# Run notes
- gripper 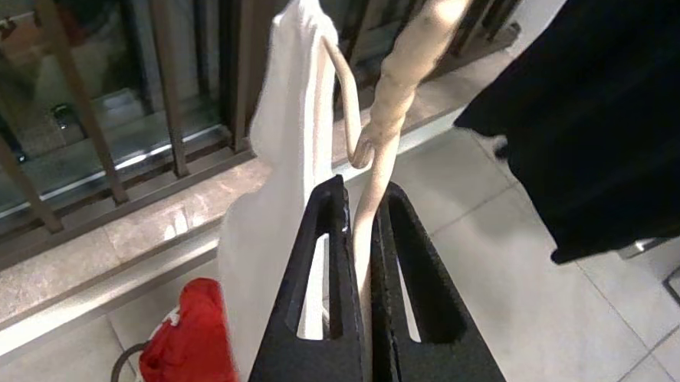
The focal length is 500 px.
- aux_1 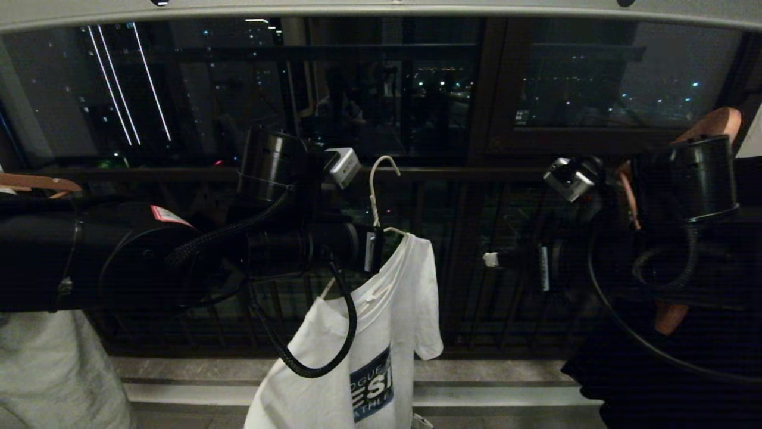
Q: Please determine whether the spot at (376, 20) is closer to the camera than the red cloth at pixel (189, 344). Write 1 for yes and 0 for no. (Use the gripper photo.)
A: 0
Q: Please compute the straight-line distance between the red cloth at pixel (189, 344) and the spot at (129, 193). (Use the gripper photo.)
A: About 34 cm
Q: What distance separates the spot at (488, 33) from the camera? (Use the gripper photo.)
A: About 138 cm
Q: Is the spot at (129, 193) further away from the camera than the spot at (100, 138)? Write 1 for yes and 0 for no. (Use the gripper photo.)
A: 1
